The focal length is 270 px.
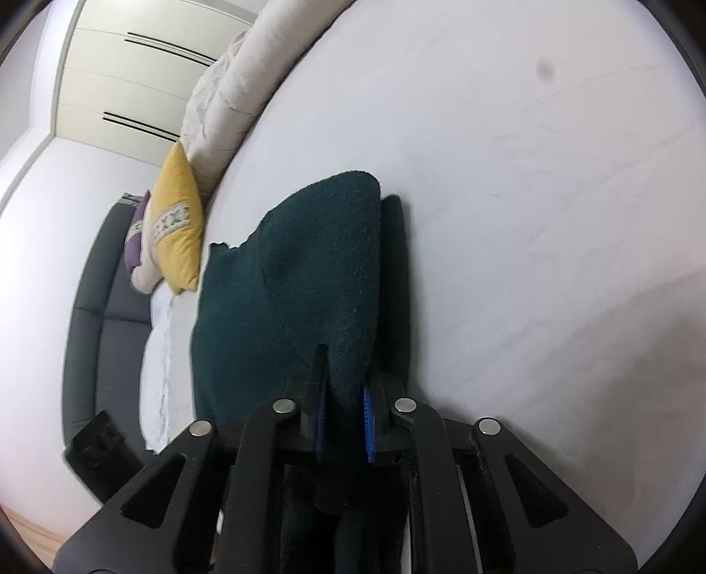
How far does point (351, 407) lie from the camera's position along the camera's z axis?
97 millimetres

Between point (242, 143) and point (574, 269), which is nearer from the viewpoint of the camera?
point (574, 269)

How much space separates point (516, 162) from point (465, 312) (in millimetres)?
70

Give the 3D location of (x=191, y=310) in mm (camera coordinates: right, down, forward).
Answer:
(-388, 65, 602)

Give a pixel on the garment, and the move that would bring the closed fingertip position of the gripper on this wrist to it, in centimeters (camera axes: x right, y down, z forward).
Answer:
(326, 274), offset (-1.0, -4.1, -0.2)

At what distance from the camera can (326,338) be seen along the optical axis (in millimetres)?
120

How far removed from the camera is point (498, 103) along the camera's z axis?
100mm

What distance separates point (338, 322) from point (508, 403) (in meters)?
0.078

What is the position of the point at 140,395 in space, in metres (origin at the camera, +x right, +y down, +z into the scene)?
(-1.075, 0.581, 1.029)

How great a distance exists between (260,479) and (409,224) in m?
0.125

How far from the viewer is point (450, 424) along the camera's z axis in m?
0.072

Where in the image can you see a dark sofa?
[102, 282]

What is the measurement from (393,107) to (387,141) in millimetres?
33

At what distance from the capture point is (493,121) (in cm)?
10.2

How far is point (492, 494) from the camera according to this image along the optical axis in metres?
0.042

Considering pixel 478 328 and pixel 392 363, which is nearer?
pixel 478 328

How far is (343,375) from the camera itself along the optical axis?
10.3 cm

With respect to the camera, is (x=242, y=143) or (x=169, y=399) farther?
(x=169, y=399)

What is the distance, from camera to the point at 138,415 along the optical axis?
1.028 m
